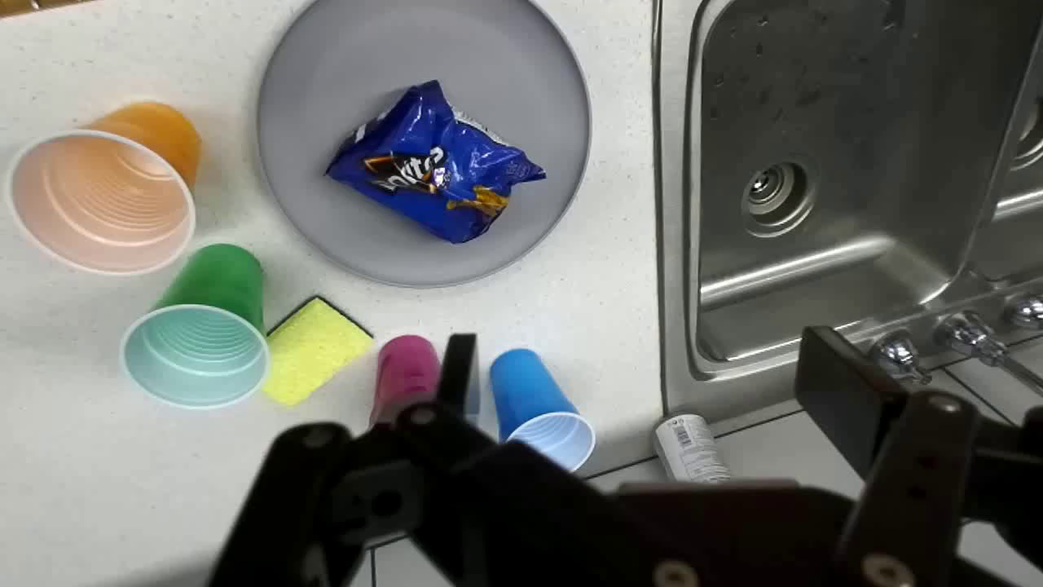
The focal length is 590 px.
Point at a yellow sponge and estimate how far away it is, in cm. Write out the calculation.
Pixel: (314, 351)
Opposite edges: (283, 320), (329, 380)
Span in pixels = √((329 − 283)² + (380 − 320)²) = 76 px
True span ≈ 7.3 cm
Depth = focal length × true span / span in pixels = 590 × 7.3 / 76 = 56.7 cm
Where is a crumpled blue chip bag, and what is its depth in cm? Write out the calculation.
Pixel: (432, 166)
Opposite edges: (372, 120), (495, 221)
Span in pixels = √((495 − 372)² + (221 − 120)²) = 159 px
True span ≈ 12.3 cm
Depth = focal length × true span / span in pixels = 590 × 12.3 / 159 = 45.6 cm
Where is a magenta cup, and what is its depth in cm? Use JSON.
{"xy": [405, 370], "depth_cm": 53.4}
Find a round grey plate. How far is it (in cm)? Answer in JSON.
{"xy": [310, 74], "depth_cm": 43.7}
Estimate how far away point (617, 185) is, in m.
0.56
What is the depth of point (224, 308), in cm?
39.7
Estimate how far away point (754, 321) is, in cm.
77.8
